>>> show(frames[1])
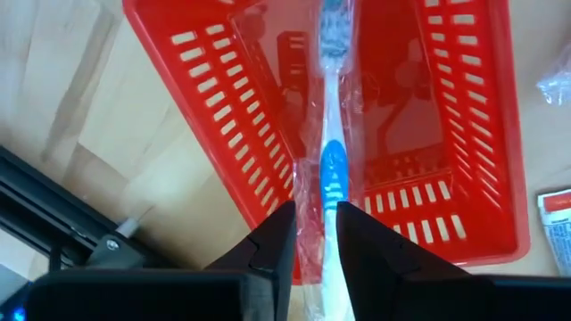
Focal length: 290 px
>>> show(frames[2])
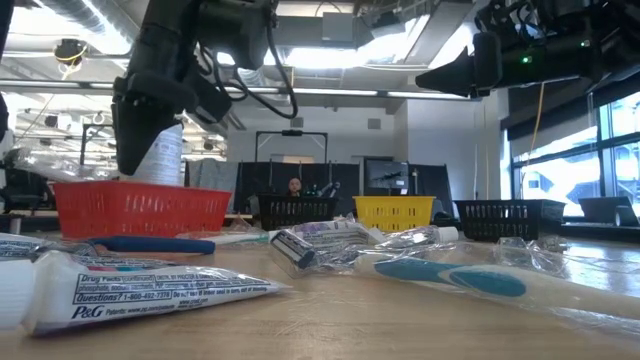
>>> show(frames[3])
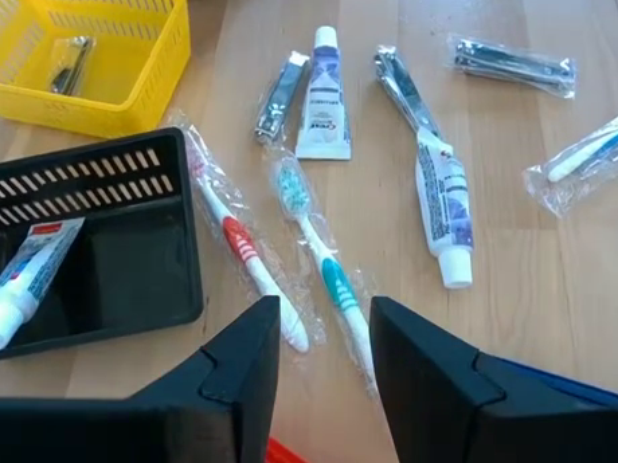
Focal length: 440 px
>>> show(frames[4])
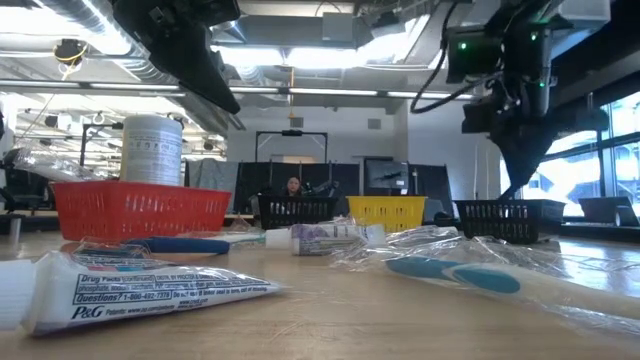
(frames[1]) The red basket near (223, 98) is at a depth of 13.7 cm.
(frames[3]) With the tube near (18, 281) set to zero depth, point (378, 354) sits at -11.6 cm.
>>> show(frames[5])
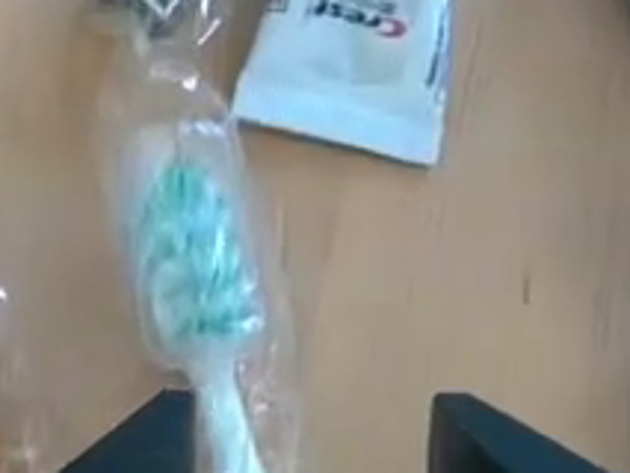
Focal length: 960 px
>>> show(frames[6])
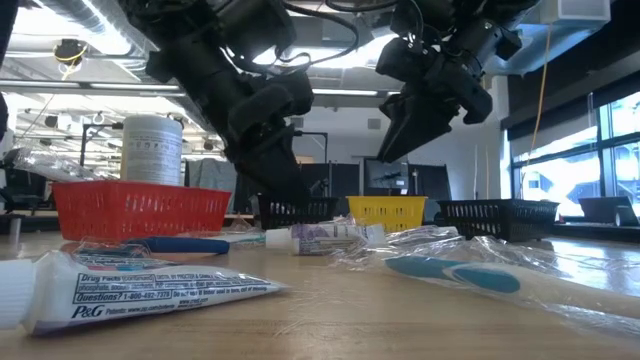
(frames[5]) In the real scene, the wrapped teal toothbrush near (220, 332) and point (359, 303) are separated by 2.8 cm, point to point.
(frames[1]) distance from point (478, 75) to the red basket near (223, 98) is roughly 10.4 cm
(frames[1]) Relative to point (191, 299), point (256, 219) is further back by 10.6 cm.
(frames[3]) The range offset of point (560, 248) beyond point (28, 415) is 23.2 cm.
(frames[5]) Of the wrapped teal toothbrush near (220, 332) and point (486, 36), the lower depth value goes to the wrapped teal toothbrush near (220, 332).
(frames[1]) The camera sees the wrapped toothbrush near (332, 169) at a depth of 12.7 cm.
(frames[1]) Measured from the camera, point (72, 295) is 3.6 cm away.
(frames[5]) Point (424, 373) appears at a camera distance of 15.8 cm.
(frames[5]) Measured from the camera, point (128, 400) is 14.8 cm away.
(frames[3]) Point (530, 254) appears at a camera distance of 26.5 cm.
